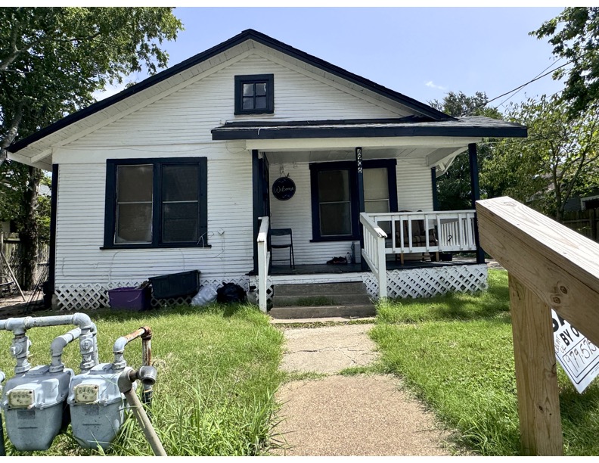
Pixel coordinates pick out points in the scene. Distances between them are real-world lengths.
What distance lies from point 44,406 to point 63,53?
15.4 m

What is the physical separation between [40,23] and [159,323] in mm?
12561

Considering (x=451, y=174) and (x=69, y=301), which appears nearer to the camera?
(x=69, y=301)

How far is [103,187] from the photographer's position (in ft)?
26.0

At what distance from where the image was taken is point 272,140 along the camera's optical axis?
6.95 metres

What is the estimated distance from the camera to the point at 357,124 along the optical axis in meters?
7.77

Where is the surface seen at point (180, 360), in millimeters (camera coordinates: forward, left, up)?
(3574, 1219, -1319)

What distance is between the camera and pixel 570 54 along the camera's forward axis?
12.0 m

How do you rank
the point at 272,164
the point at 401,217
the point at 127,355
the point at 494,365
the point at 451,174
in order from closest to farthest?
the point at 494,365
the point at 127,355
the point at 401,217
the point at 272,164
the point at 451,174

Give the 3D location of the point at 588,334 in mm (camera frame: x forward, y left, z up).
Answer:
(1113, -919, -327)

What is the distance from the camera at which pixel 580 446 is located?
6.46 feet

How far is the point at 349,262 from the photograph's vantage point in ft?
28.4

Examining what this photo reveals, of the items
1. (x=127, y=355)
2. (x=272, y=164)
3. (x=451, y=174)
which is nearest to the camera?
(x=127, y=355)

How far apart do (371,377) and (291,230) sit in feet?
18.4

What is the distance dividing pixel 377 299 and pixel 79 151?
731 cm

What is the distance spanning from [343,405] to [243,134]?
5388 millimetres

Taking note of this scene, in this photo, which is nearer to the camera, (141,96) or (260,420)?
(260,420)

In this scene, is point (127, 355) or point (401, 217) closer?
point (127, 355)

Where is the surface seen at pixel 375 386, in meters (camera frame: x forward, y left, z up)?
(3.00, -0.65, -1.33)

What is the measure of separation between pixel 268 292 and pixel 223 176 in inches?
115

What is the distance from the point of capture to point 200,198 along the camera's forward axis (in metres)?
7.93

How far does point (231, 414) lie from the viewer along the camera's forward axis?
2281mm

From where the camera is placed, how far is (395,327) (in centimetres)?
475
